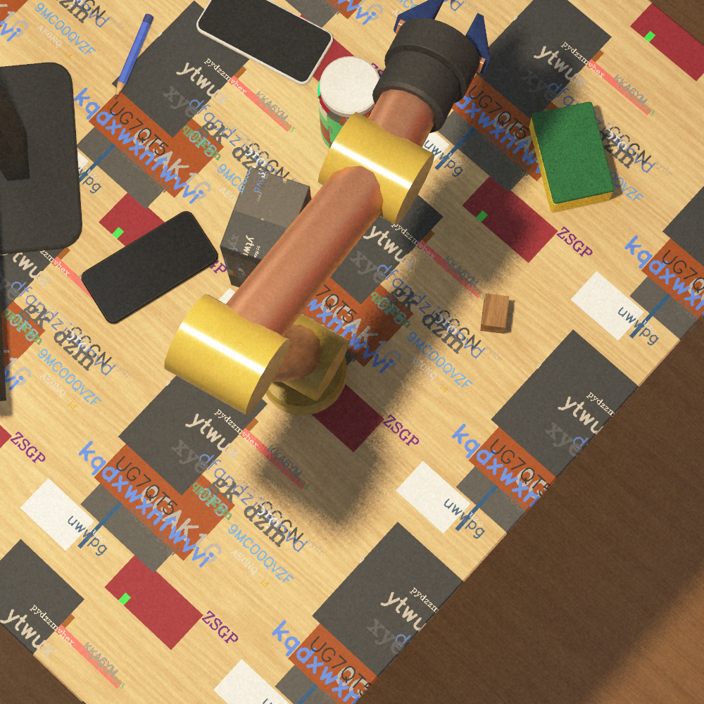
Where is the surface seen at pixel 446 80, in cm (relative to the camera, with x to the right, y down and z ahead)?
(8.6, -24.7, 169.0)

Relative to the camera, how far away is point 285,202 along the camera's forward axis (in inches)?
75.59

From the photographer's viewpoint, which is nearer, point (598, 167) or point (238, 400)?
point (238, 400)

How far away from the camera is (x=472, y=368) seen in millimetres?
2048

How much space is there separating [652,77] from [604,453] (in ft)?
3.17

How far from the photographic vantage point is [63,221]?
2.08m

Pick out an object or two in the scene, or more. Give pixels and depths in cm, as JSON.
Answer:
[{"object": "block", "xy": [494, 313], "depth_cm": 203.0}, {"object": "sponge", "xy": [571, 156], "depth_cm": 205.7}]

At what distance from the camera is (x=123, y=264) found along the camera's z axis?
2.07m

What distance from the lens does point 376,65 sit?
212.4 cm

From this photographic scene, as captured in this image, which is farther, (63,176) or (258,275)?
(63,176)

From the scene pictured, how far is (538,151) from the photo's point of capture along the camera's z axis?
81.76 inches

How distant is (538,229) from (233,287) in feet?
1.14

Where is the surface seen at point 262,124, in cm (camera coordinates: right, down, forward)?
(-10.1, -25.8, 211.0)

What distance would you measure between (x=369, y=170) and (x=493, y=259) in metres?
0.46

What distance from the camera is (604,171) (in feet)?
6.74

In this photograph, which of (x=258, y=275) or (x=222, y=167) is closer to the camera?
(x=258, y=275)

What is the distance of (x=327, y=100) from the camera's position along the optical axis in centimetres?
196.2

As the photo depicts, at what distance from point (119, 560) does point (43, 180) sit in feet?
1.43
